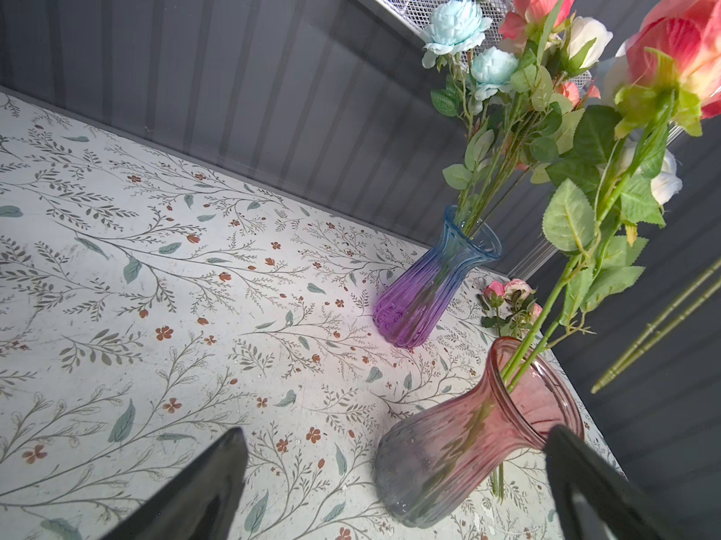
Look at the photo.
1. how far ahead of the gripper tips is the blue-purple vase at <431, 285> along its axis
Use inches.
Projected onto the approach axis, the distance from the fingertips to the blue-purple vase at <431, 285> comes to 12.9 inches.
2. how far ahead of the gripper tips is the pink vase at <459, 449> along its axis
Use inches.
Projected onto the approach axis, the distance from the fingertips to the pink vase at <459, 449> comes to 4.7 inches.
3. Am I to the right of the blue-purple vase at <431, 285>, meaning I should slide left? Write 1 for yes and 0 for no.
0
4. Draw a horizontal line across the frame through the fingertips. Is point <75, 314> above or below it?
Point <75, 314> appears above the fingertips in the frame.
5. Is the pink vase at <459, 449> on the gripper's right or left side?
From the hand's current position, the pink vase at <459, 449> is to the right.
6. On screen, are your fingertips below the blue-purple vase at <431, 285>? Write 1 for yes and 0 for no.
1.
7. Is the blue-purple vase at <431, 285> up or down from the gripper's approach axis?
To aim directly at the blue-purple vase at <431, 285>, the end effector must shift, in its own frame, down.
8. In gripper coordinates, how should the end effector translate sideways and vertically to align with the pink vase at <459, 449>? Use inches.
The in-plane displacement from the gripper axis to the pink vase at <459, 449> amounts to 2.4 inches right and 6.9 inches down.
